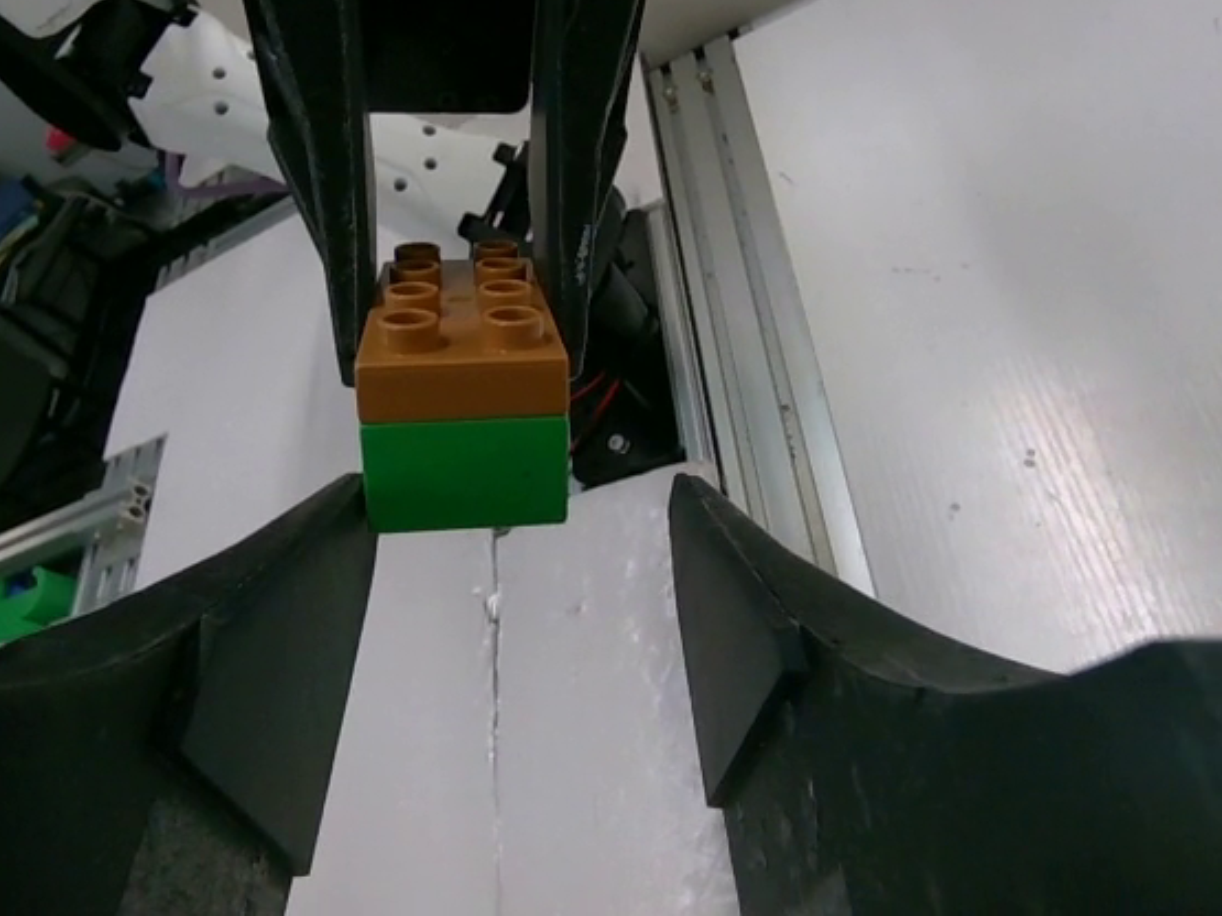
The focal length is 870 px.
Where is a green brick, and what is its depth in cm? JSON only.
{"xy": [434, 474], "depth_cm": 13.4}
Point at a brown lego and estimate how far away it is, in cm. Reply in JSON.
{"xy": [454, 349], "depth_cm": 13.3}
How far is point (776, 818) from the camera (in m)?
0.077
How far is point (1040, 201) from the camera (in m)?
0.460
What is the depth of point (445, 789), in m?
0.480
